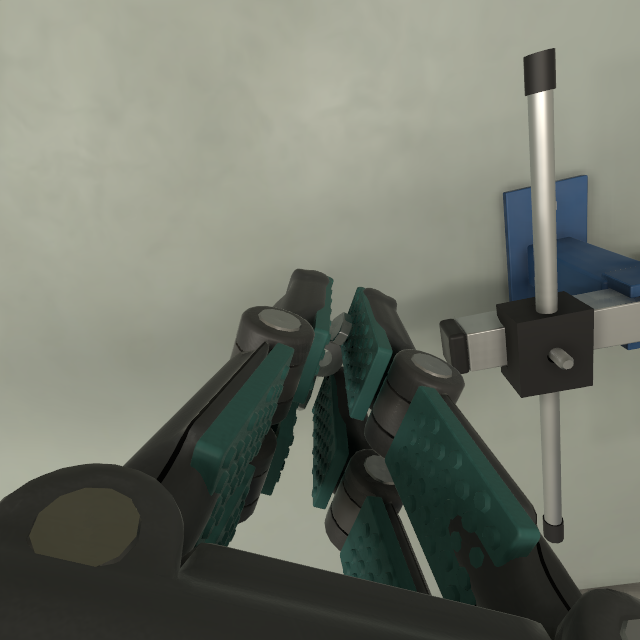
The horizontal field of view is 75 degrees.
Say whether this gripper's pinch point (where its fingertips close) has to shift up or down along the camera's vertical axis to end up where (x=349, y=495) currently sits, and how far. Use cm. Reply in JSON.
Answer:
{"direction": "down", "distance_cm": 2.6}

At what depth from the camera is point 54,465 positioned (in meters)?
0.361

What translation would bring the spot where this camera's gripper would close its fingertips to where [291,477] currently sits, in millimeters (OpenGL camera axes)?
(-25, -120, -231)

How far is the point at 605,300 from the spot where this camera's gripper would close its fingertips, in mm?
142

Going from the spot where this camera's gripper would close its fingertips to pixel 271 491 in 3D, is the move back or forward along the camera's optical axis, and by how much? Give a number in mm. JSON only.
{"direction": "back", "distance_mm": 19}

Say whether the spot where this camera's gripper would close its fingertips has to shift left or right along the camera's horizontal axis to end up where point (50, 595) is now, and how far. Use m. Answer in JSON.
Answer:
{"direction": "left", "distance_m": 0.019}

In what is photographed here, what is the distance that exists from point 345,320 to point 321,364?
0.022 metres

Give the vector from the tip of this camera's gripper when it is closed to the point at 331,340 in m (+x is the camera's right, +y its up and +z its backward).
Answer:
(0.003, 0.010, 0.001)

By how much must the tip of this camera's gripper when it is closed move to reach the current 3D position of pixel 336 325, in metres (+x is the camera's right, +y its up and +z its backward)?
(0.005, 0.014, -0.002)

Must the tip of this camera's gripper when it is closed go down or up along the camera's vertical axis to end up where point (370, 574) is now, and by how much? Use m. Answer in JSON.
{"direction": "down", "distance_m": 0.036}

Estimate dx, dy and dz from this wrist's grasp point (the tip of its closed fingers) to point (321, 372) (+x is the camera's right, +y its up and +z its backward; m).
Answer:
(0.000, -0.002, -0.011)

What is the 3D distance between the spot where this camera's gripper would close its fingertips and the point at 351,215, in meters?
0.172

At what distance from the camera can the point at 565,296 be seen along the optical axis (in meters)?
0.181

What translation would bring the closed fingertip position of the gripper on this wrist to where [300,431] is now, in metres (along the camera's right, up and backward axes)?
(-0.016, -0.076, -0.213)

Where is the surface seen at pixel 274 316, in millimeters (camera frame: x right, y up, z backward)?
(-10, 1, -87)

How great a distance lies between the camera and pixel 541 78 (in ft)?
0.456

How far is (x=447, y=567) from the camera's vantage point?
0.207 ft

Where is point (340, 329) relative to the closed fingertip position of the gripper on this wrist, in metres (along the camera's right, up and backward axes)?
(0.006, 0.013, 0.005)
